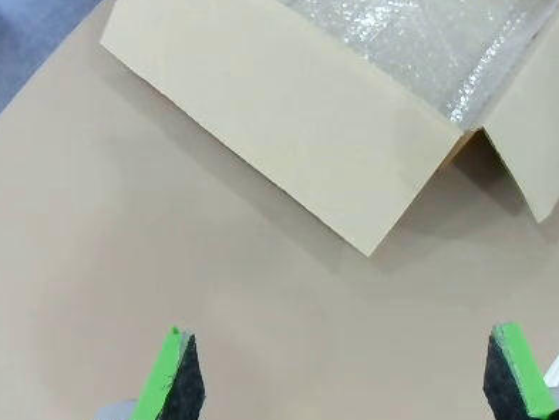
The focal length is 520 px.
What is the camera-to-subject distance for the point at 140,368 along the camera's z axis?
440 mm

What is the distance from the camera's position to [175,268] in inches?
18.02

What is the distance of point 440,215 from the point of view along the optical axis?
0.45 m

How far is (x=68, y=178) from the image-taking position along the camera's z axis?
48.3 cm

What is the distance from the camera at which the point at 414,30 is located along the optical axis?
47.5 centimetres

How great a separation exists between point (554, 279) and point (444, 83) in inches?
8.39

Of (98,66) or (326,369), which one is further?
(98,66)

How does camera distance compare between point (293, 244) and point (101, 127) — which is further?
point (101, 127)

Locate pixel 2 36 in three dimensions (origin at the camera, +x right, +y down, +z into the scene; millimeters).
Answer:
(-946, -573, 1502)

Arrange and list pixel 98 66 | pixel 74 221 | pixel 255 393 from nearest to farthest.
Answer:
pixel 255 393, pixel 74 221, pixel 98 66

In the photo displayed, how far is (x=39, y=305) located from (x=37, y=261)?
4.3 centimetres

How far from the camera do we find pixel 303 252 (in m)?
0.45

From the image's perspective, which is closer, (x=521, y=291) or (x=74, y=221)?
(x=521, y=291)

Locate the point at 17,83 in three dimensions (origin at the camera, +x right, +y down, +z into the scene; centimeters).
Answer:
(-83.4, -39.2, 145.9)

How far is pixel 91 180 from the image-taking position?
0.48m

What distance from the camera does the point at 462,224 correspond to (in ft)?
1.47

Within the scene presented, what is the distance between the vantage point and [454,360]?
423 mm

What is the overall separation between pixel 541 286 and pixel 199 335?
1.030ft

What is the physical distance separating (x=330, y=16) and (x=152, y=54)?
17.6 centimetres

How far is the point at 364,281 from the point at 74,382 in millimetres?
285

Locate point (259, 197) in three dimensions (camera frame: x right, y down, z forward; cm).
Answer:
(-1.8, -1.1, 46.6)

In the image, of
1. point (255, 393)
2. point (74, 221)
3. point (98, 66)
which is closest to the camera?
point (255, 393)

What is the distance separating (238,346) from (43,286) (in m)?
0.20
